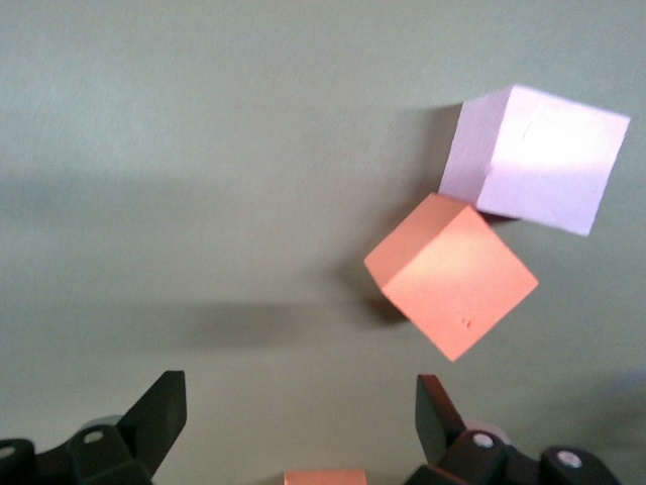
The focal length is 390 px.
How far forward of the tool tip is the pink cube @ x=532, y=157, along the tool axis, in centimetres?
3.4
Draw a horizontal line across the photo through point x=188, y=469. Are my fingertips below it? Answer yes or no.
No.
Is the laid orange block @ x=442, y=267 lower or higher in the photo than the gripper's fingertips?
Higher.
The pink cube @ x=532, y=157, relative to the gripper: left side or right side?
right
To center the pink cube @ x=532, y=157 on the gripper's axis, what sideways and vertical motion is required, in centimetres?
11.0 to the right; 10.3 up
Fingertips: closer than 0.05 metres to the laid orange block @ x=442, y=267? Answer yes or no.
No.
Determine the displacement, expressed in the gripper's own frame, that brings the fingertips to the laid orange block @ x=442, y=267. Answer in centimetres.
6.9 to the right; 4.9 up; 3.8 forward
